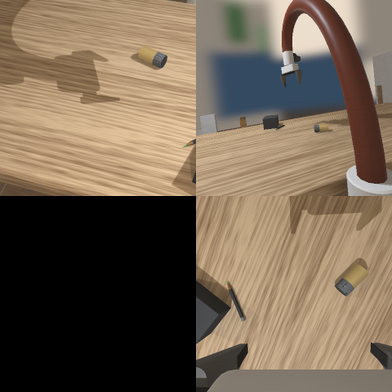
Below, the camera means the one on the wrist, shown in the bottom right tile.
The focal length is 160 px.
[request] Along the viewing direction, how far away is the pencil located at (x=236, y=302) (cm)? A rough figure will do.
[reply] Around 33 cm.
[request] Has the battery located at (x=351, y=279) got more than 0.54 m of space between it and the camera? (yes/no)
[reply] no
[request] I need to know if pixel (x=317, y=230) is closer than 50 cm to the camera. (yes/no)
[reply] yes
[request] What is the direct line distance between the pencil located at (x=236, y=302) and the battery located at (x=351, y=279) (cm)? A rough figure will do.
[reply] I get 24 cm.
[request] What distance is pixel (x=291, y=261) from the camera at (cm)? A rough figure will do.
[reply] About 33 cm.
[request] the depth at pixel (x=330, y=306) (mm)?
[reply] Depth: 349 mm.
